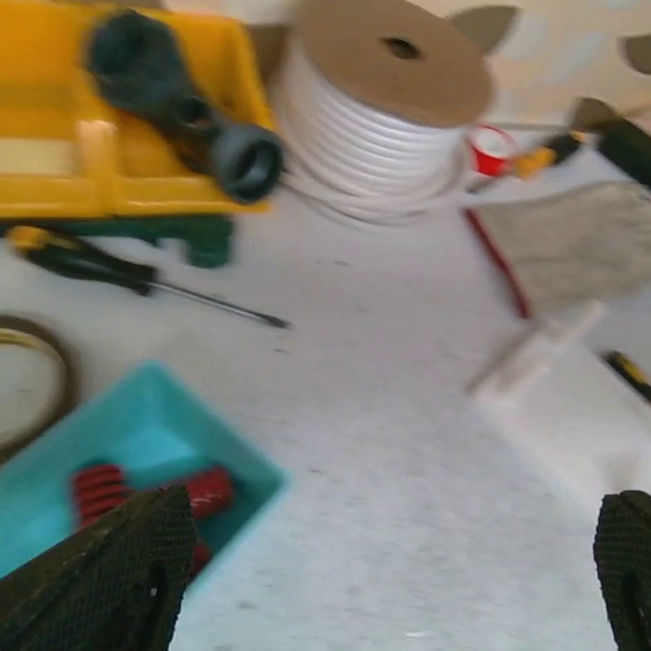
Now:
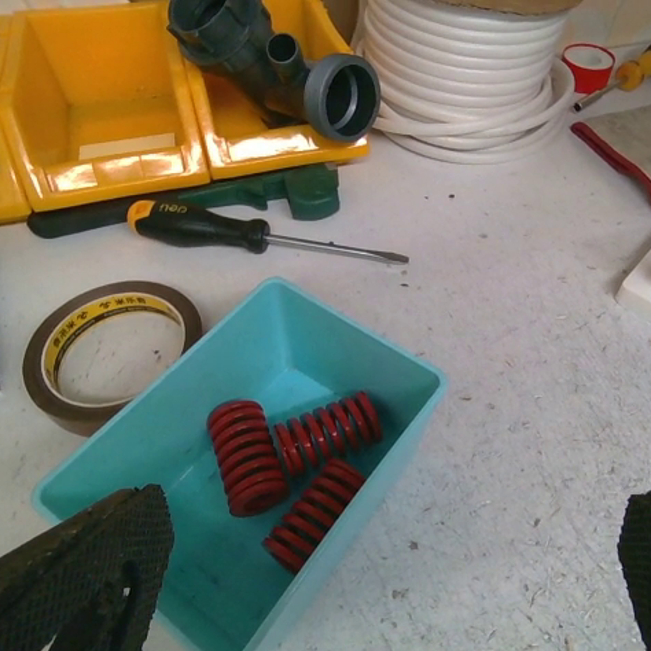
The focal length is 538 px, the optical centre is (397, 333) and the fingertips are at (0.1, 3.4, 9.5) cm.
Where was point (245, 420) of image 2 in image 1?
[110, 485]
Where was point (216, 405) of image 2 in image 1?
[83, 464]
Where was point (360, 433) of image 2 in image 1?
[214, 504]
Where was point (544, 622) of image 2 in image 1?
out of view
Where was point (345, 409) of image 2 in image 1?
[204, 480]
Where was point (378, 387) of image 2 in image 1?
[236, 464]
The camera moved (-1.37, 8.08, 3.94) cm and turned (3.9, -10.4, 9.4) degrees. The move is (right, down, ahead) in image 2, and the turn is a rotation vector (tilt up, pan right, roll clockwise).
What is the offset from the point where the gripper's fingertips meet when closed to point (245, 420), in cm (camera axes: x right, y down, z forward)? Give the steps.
Same point in image 1: (110, 485)
Lens distortion: small
Corrected for the turn = (110, 485) rotated by (-3.9, 10.4, -9.4) degrees = (249, 548)
Disparity in y = 548 - 420 = 128 px
Pixels from centre = 548 - 333 = 215 px
Depth = (focal length * move down - pixels from centre * move ahead) / disparity = (538 * 8.08 - 215 * 3.94) / 128 = (4347.04 - 847.1) / 128 = 3499.94 / 128 = 27.3 cm
Right of the camera = (x - centre x) * depth / focal length = (245 - 397) * 27.3 / 538 = -7.7 cm
Down from the camera = (y - centre y) * depth / focal length = (420 - 333) * 27.3 / 538 = 4.4 cm
From the fingertips = (right, down, depth) - fingertips = (-7.7, 4.4, 27.3) - (0.1, 3.4, 9.5) = (-7.8, 1.0, 17.8) cm
Between the fingers? no
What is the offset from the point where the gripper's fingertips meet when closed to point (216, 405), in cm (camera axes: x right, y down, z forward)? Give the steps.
Same point in image 1: (83, 464)
Lens distortion: small
Corrected for the turn = (83, 464) rotated by (-3.9, 10.4, -9.4) degrees = (223, 531)
Disparity in y = 531 - 405 = 126 px
Pixels from centre = 531 - 333 = 198 px
Depth = (focal length * move down - pixels from centre * move ahead) / disparity = (538 * 8.08 - 198 * 3.94) / 126 = (4347.04 - 780.12) / 126 = 3566.92 / 126 = 28.3 cm
Right of the camera = (x - centre x) * depth / focal length = (216 - 397) * 28.3 / 538 = -9.5 cm
Down from the camera = (y - centre y) * depth / focal length = (405 - 333) * 28.3 / 538 = 3.8 cm
From the fingertips = (right, down, depth) - fingertips = (-9.5, 3.8, 28.3) - (0.1, 3.4, 9.5) = (-9.6, 0.4, 18.8) cm
Between the fingers? no
